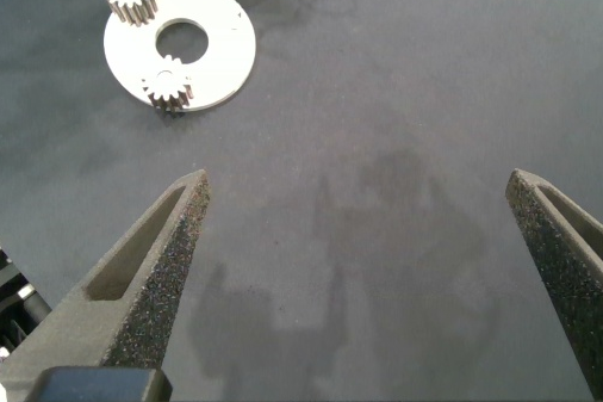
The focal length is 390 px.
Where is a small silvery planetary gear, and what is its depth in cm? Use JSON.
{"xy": [167, 87], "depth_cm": 34.4}
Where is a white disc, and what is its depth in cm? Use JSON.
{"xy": [196, 4], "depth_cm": 37.5}
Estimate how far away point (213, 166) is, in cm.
35.6
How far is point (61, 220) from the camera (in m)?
0.327
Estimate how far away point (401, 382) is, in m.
0.343
